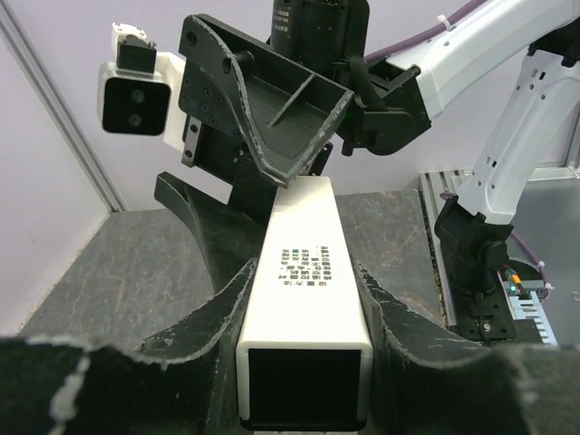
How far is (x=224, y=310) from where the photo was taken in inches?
3.72

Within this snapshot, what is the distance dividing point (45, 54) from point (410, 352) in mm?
924

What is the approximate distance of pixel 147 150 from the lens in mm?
883

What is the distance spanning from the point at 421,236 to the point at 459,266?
159mm

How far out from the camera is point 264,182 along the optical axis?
254mm

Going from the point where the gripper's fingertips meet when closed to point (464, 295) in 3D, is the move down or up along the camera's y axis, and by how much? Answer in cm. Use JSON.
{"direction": "down", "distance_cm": 9.4}

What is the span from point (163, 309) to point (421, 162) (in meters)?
0.578

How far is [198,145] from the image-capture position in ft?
0.888

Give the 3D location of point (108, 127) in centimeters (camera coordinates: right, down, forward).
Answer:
(-12.2, -6.1, 26.9)

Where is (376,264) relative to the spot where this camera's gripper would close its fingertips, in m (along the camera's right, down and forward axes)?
(0.140, 0.059, 0.503)

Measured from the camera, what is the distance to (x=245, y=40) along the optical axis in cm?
21.4

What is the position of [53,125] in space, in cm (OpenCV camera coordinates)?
(-49.0, -19.1, 83.3)

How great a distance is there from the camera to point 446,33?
33.2cm

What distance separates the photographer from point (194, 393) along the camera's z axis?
0.187 feet

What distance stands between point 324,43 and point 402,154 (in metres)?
0.563

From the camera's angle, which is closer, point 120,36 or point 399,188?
point 120,36

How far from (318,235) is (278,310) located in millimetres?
51

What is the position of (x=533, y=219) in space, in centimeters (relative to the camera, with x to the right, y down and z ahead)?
(42.4, 0.4, 65.3)

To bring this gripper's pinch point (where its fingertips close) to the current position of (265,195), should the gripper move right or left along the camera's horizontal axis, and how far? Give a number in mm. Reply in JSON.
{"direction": "left", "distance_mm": 22}

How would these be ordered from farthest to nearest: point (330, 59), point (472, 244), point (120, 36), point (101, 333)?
point (101, 333) → point (472, 244) → point (330, 59) → point (120, 36)

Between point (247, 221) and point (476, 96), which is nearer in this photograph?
point (247, 221)

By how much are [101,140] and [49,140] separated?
97 mm

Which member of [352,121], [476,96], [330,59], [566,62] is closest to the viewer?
[330,59]

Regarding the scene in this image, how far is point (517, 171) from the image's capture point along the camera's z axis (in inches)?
17.13

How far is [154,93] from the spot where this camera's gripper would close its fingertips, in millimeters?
185

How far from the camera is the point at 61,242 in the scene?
83.4 cm

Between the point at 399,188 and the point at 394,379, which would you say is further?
the point at 399,188
